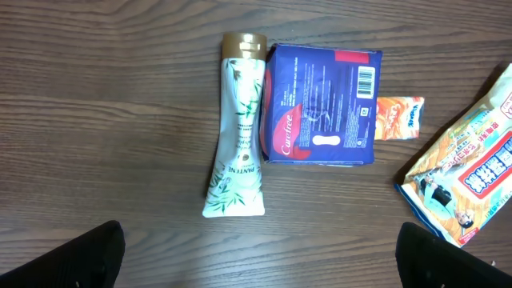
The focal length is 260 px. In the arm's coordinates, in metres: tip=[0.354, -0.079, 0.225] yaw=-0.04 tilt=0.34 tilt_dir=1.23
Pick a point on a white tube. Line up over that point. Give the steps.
White tube: pixel (237, 137)
Where the gripper would land: (237, 153)
Error right in the image ≈ 0.000 m
Error up in the image ≈ 0.018 m
Image right, in the arm's axes = (cos(yaw), sin(yaw)) = (cos(-0.04), sin(-0.04)) = (0.999, -0.040)
Image up, in the arm's axes = (-sin(yaw), cos(yaw)) = (0.040, 0.999)
Move = error right * image right + error up * image up = 0.000 * (0.999, -0.040) + 0.018 * (0.040, 0.999) = (0.001, 0.018) m
New position = tip + move = (0.354, -0.079) + (0.001, 0.018) = (0.355, -0.061) m
Distance to move = sqrt(0.001^2 + 0.018^2) = 0.018 m
Lined up before the move (within 0.02 m)? 0.018 < 0.02, so yes
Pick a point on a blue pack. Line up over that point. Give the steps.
Blue pack: pixel (321, 104)
Where the gripper would land: (237, 153)
Error right in the image ≈ 0.086 m
Error up in the image ≈ 0.053 m
Image right, in the arm's axes = (cos(yaw), sin(yaw)) = (cos(-0.04), sin(-0.04)) = (0.999, -0.040)
Image up, in the arm's axes = (-sin(yaw), cos(yaw)) = (0.040, 0.999)
Move = error right * image right + error up * image up = 0.086 * (0.999, -0.040) + 0.053 * (0.040, 0.999) = (0.088, 0.050) m
New position = tip + move = (0.354, -0.079) + (0.088, 0.050) = (0.442, -0.029) m
Distance to move = sqrt(0.088^2 + 0.050^2) = 0.101 m
Lined up before the move (within 0.02 m)? 0.101 >= 0.02, so no
